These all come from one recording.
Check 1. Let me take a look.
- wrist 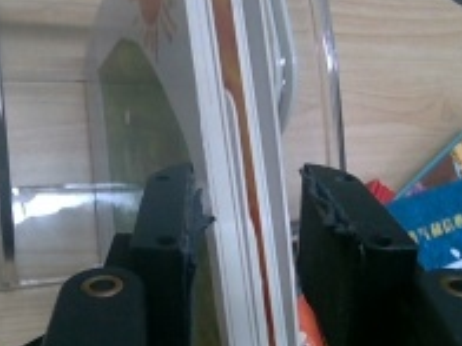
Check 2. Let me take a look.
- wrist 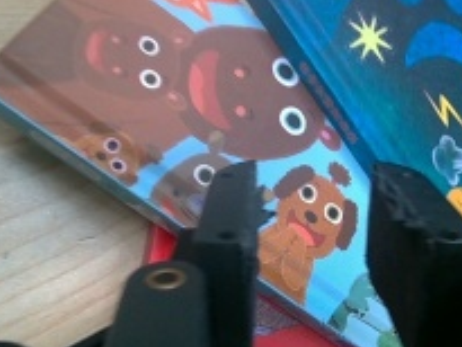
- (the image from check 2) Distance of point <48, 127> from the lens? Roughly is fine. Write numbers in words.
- Twelve centimetres.
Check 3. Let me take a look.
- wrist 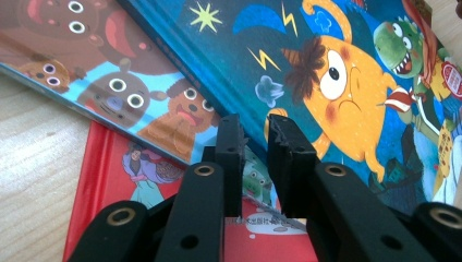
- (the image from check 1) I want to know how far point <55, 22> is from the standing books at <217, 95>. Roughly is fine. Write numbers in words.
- Seventeen centimetres.
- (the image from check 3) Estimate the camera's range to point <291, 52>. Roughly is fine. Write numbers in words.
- Thirteen centimetres.
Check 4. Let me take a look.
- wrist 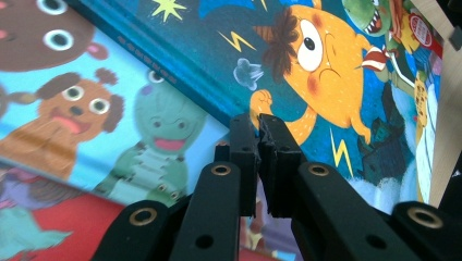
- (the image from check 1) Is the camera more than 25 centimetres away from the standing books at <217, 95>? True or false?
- False.
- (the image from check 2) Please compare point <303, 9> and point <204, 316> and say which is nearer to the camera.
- Point <204, 316>.
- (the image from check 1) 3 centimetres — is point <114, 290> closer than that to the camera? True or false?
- False.
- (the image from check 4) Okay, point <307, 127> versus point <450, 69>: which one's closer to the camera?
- Point <307, 127>.
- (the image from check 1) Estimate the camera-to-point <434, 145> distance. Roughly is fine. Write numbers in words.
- Thirty-five centimetres.
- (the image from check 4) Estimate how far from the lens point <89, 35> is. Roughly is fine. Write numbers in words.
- Ten centimetres.
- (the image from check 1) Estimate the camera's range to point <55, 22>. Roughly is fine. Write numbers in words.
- Twenty-six centimetres.
